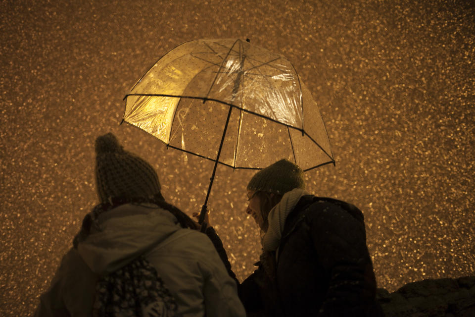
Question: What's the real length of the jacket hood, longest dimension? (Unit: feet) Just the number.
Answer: 1.0

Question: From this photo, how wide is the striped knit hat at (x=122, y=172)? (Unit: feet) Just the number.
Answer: 0.8

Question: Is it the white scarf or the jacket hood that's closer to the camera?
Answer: jacket hood

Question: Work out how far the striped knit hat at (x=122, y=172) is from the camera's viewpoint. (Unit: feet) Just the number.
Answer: 7.0

